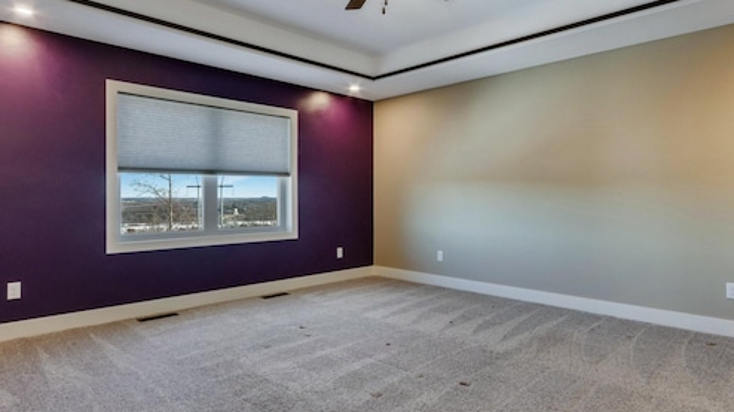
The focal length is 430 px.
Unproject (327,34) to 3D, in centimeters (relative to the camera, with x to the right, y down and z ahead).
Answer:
(-40, -173, 441)

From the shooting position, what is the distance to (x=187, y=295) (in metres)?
4.29

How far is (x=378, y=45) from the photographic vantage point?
4718 mm

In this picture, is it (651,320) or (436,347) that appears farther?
(651,320)

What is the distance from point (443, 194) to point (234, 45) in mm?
2863

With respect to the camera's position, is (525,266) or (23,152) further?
(525,266)

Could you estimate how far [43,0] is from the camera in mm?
3026

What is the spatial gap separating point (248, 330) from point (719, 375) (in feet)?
10.8

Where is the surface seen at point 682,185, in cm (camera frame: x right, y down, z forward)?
(266, -17, 359)

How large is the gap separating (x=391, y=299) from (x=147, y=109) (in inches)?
120

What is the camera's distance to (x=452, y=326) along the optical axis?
3654mm

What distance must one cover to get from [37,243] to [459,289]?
4.13 m

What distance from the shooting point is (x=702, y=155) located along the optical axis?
3500 mm

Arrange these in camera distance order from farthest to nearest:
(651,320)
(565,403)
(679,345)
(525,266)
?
(525,266), (651,320), (679,345), (565,403)

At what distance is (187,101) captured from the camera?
4.28 metres

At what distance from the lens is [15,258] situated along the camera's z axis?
3364 millimetres

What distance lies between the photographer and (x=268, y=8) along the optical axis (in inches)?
150

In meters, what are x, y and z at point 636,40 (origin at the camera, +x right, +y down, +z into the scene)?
(2.33, -1.42, 3.73)

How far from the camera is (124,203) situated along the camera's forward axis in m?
3.98

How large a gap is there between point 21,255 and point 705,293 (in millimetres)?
5487

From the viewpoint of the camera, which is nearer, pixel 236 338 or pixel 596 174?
pixel 236 338

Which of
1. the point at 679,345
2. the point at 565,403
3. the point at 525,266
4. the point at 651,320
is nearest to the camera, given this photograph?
the point at 565,403

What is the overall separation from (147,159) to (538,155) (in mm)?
3845
